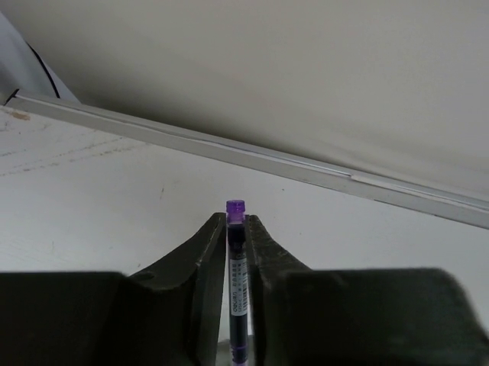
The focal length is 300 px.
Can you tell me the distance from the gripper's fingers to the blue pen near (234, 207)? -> 0.4 in
